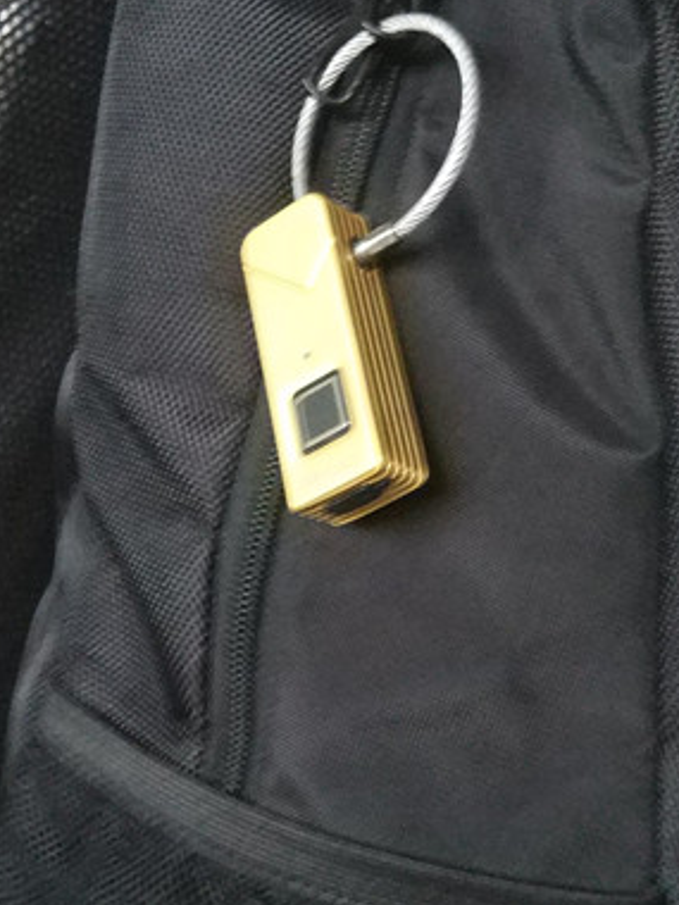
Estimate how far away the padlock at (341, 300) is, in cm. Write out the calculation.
Endpoints: (390, 16), (319, 523)
Actual size ≈ 12.1 cm
Size in pixels = √((390 - 319)² + (523 - 16)²) = 512 px
Focal length ≈ 1270 px
Distance from the camera = focal length · actual size / size in pixels = 1270 · 12.1 / 512 = 30.0 cm
